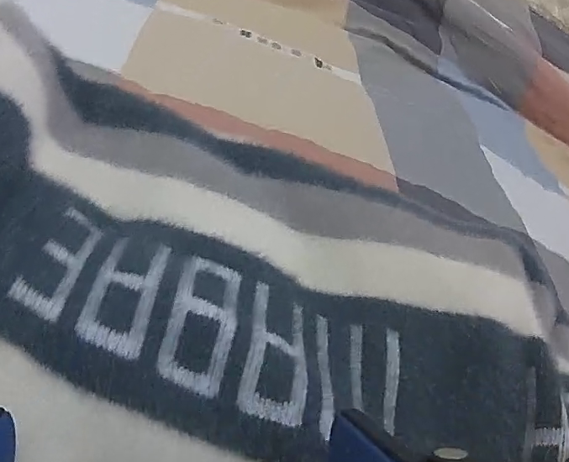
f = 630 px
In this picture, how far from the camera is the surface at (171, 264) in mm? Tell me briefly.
The camera is 216 mm from the surface at (171, 264).
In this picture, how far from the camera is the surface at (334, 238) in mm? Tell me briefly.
The camera is 261 mm from the surface at (334, 238).
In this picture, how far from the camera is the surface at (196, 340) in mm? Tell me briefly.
The camera is 196 mm from the surface at (196, 340).
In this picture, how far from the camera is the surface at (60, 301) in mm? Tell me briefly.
The camera is 182 mm from the surface at (60, 301).
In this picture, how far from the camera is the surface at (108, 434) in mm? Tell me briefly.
The camera is 165 mm from the surface at (108, 434).
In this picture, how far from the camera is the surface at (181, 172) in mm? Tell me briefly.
The camera is 264 mm from the surface at (181, 172).
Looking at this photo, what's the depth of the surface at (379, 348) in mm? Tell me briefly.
Roughly 226 mm from the viewpoint.
